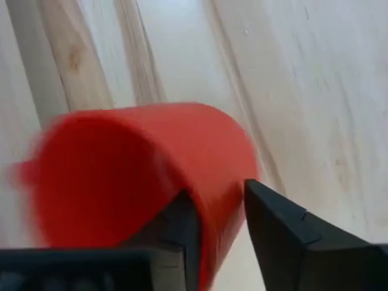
[request] Looking at this photo, what's the depth of the spot at pixel (217, 31) in centimeters?
[reply] 19.0
[request] What is the distance between the camera and the red mug located at (134, 182) in centimeters?
[reply] 13.2
[request] Depth order question: does the spot at pixel (124, 175) come after the spot at pixel (171, 215) going away from the camera? True or false?
[reply] True
[request] distance the red mug located at (134, 182) and the spot at pixel (171, 215)
Use centimeters.
[reply] 6.5
[request] Farther one, the spot at pixel (120, 95) or the spot at pixel (255, 79)?
[reply] spot at pixel (120, 95)
[request] Looking at this photo, what's the depth of the spot at pixel (12, 213) in centimeters?
[reply] 18.9
[request] Find the depth of the spot at pixel (51, 219). Use centimeters.
[reply] 10.8
[request] What's the length of the vector from the spot at pixel (51, 219) to the spot at pixel (255, 79) in centimeters?
[reply] 14.7
